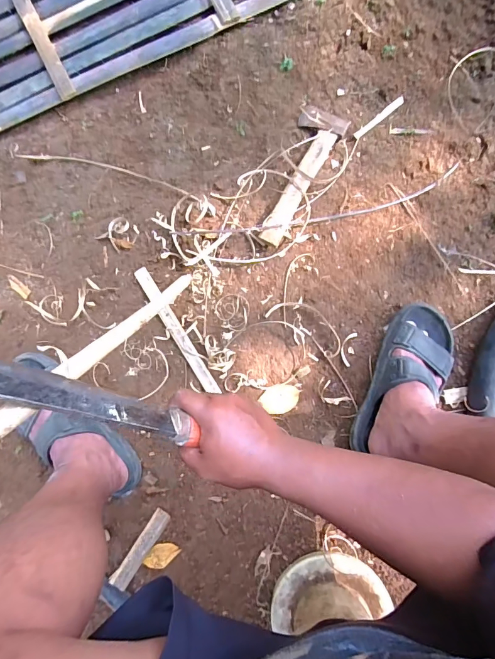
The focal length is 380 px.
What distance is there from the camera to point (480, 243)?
695 mm

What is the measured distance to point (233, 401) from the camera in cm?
38.8

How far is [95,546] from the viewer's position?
0.43 meters

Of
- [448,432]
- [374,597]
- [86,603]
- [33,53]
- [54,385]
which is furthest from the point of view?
[33,53]

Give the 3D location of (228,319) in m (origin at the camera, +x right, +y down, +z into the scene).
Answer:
(-0.034, -0.017, 0.683)

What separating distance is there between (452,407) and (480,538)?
1.396 ft

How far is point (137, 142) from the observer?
2.389 feet

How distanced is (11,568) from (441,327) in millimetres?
665

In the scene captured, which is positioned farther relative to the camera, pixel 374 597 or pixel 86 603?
pixel 374 597

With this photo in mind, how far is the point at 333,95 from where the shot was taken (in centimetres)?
72.0

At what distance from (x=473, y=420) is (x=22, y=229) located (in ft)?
2.64

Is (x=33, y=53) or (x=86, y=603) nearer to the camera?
(x=86, y=603)

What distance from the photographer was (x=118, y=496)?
26.11 inches

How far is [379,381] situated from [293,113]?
515mm

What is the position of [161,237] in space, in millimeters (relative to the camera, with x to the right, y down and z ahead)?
(-157, -168, 698)

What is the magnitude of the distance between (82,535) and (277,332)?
424 mm

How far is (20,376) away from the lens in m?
0.30

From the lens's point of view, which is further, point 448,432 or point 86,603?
point 448,432

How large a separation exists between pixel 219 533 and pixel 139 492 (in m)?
0.16

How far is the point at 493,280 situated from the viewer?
69.6 centimetres

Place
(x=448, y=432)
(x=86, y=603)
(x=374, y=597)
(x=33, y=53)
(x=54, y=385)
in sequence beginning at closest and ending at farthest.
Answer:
1. (x=54, y=385)
2. (x=86, y=603)
3. (x=448, y=432)
4. (x=374, y=597)
5. (x=33, y=53)

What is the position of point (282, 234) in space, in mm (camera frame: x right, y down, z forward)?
(62, -169, 681)

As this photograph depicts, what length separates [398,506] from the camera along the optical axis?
310 millimetres
